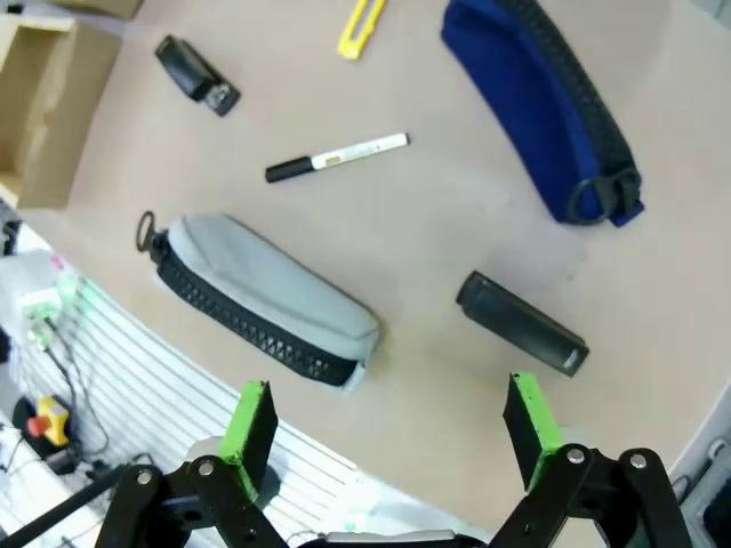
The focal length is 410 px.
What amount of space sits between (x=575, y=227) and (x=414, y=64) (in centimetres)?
20.1

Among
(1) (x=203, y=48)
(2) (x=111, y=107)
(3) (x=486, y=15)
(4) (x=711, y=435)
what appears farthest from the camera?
(4) (x=711, y=435)

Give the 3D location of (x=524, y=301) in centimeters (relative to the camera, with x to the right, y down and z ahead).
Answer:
(13.1, 1.6, 32.8)

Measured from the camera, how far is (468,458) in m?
0.370

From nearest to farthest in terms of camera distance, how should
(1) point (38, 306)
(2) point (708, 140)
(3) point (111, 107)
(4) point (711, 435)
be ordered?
1. (2) point (708, 140)
2. (3) point (111, 107)
3. (1) point (38, 306)
4. (4) point (711, 435)

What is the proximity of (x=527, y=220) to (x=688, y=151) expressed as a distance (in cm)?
17.8

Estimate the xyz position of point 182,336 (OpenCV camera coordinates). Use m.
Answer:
(-0.203, 0.060, 0.431)

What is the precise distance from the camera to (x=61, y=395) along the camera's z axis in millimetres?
690

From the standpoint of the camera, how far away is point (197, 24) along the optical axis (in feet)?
1.259

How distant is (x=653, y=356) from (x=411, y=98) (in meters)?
0.322

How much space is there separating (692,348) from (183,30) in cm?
63.2

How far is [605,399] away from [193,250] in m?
0.384

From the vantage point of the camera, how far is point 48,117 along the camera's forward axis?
1.184ft

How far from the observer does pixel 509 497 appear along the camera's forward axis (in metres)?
0.364

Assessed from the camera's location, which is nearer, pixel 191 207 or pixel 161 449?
pixel 191 207

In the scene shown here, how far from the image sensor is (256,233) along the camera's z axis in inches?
15.47

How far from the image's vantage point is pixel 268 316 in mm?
304

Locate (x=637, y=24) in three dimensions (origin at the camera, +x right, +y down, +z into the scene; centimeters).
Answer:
(25.9, -24.5, 28.1)

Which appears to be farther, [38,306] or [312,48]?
[38,306]

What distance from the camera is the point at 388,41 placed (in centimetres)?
34.2

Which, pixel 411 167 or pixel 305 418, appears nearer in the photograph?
pixel 411 167

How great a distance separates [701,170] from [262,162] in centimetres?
42.0

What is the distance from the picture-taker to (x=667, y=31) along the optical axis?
0.898 feet
